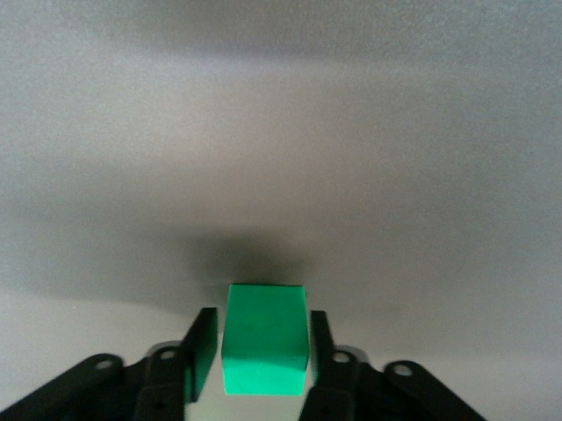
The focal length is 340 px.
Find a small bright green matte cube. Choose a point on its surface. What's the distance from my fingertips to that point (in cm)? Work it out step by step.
Where the fingertips would meet: at (262, 342), depth ≈ 16.4 cm
Small bright green matte cube: at (266, 331), depth ≈ 12.7 cm
Forward = object depth - fingertip depth = 12.7 - 16.4 = -3.7 cm
Right of the fingertips ≈ 0.4 cm
Down from the fingertips ≈ -1.8 cm
Total distance = √(forward² + right² + down²) = √((-3.7)² + 0.4² + (-1.8)²) = 4.1 cm
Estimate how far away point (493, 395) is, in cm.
20.0
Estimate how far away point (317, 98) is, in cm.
9.9
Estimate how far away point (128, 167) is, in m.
0.113
